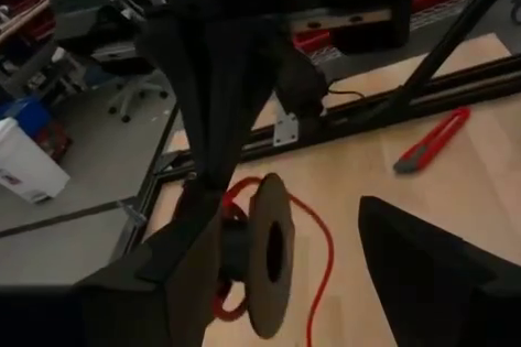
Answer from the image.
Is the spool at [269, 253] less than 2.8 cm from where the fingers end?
nope

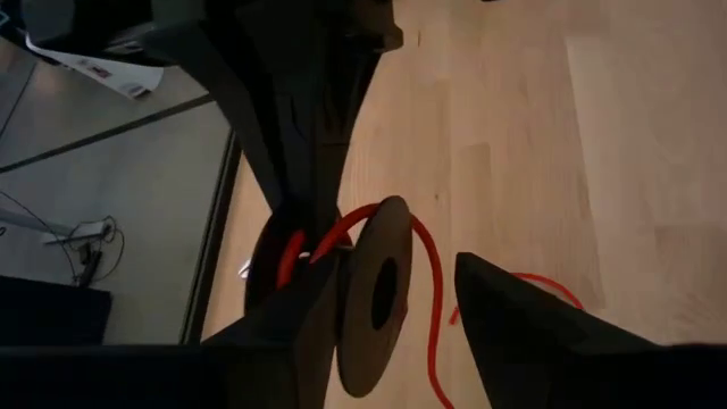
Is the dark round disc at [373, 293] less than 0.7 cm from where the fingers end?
nope

